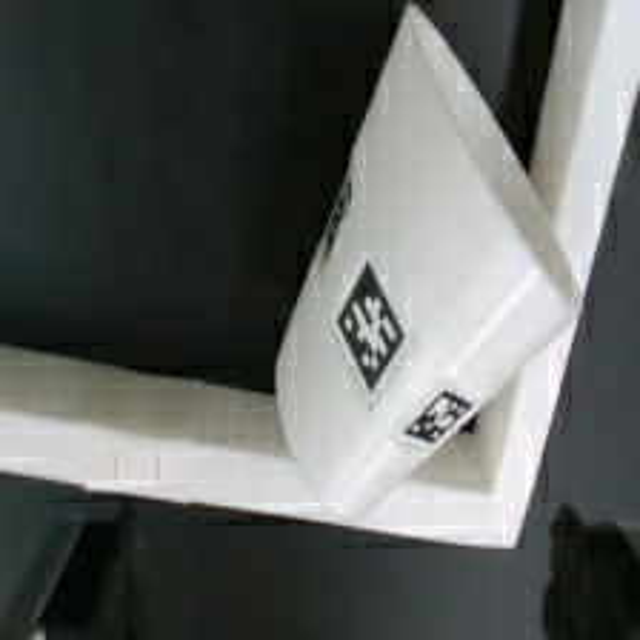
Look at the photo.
**Question:** At what distance from the camera does the shade at [430, 287] appear?
**Answer:** 15cm

**Question:** What's the distance to the white rail at [144, 415] from the camera position?
**Answer:** 22cm

**Question:** distance from camera to point [147, 338]?
**Answer:** 23cm

**Question:** Find the depth of point [501, 438].
**Answer:** 23cm

**Question:** How far from the shade at [430, 287] is the white rail at [144, 415]?
**Answer:** 15cm

**Question:** camera to point [450, 75] distance pls
**Answer:** 19cm

